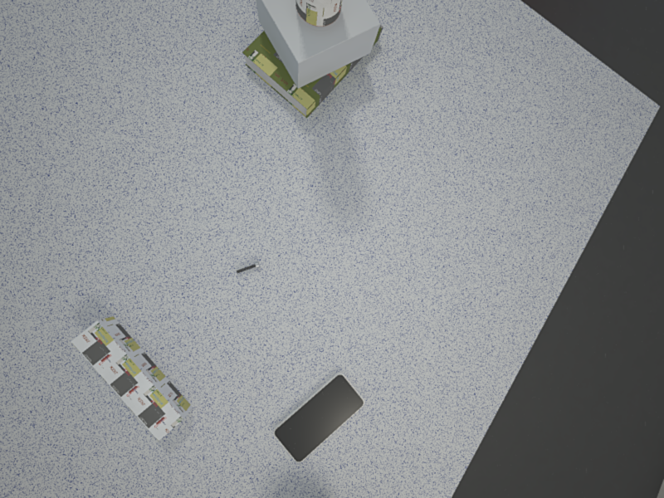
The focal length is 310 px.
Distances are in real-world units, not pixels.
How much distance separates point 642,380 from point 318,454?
195.2 cm

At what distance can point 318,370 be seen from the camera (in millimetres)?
504

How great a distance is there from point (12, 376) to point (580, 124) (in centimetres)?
104.9

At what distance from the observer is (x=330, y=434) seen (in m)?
0.492

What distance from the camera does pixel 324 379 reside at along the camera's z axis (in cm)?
50.4

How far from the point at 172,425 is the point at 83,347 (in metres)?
0.165

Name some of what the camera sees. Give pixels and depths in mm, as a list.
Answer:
- phone (318, 417): 492 mm
- box (133, 376): 434 mm

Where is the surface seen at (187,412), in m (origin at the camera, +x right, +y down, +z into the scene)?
(-0.215, 0.243, 0.458)

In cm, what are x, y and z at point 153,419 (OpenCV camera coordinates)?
(-25.2, 24.0, 43.3)

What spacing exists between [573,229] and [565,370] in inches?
52.41

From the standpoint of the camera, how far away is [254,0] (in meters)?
0.532

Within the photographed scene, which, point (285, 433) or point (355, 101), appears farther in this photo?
point (355, 101)

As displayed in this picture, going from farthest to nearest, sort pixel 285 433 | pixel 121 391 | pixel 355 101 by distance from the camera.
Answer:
pixel 355 101 → pixel 285 433 → pixel 121 391

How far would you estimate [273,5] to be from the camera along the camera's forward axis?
439 mm

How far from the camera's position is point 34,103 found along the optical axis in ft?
1.571

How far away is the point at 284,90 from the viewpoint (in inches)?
19.95

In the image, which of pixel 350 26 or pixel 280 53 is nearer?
pixel 350 26

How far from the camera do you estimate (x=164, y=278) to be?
0.485 meters
